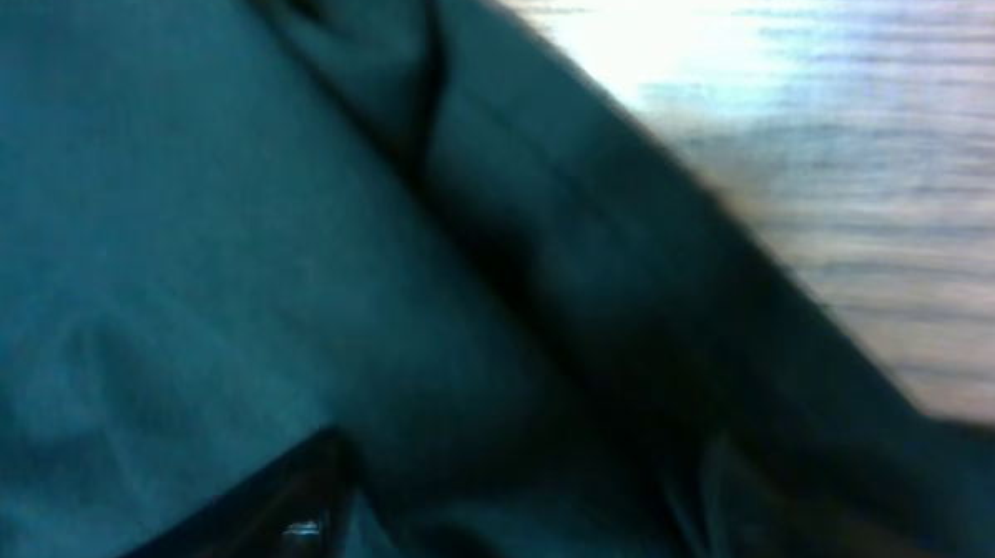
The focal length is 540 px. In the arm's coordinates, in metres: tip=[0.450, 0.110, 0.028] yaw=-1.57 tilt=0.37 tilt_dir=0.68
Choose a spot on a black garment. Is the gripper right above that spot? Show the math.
Black garment: at (349, 230)
Going straight down, the gripper lands at: (546, 415)
Gap right in the image ≈ -0.046 m
Gap up in the image ≈ 0.037 m
Image right, in the arm's axes = (cos(yaw), sin(yaw)) = (cos(-1.57), sin(-1.57)) = (0.001, -1.000)
Image up, in the arm's axes = (-sin(yaw), cos(yaw)) = (1.000, 0.001)
Move = gap right × image right + gap up × image up = -0.046 × (0.001, -1.000) + 0.037 × (1.000, 0.001) = (0.037, 0.046) m
Target = tip + move = (0.450, 0.110) + (0.037, 0.046) = (0.487, 0.156) m
Distance to move = √(0.037² + 0.046²) = 0.059 m
Lined up (within 0.02 m)? 0.059 ≥ 0.02, so no
